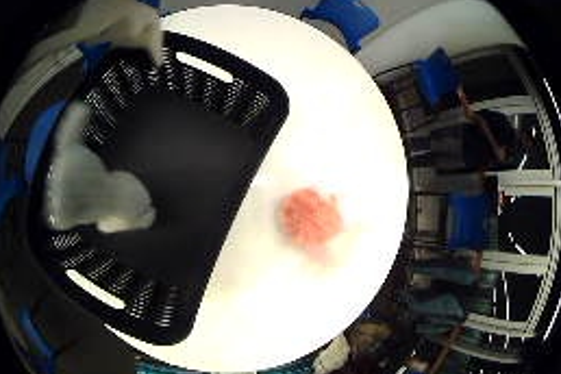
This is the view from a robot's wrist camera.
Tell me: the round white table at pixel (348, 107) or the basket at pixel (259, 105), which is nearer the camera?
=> The basket sits closer.
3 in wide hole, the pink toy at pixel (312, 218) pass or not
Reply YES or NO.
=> NO
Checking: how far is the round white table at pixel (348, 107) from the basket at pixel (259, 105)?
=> Around 32.2 cm.
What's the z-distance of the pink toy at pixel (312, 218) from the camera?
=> The pink toy at pixel (312, 218) sits about 25.5 cm away.
